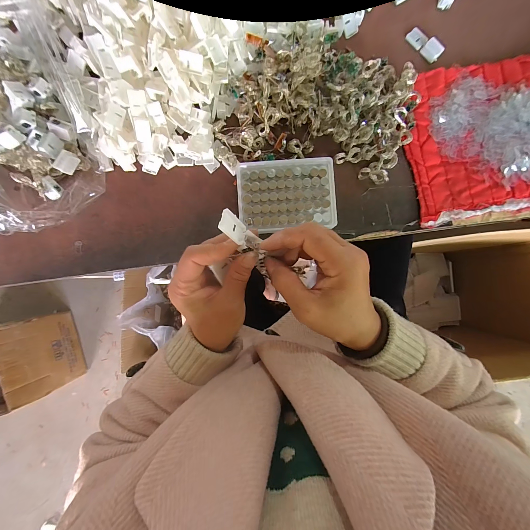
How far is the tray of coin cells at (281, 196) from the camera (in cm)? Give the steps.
Edges: (237, 195), (336, 195)
Real span ≈ 13.5 cm
Span in the image = 336 - 237 = 99 px
Focal length ≈ 250 px
Distance = focal length · real span / span in the image = 250 · 13.5 / 99 = 34.1 cm
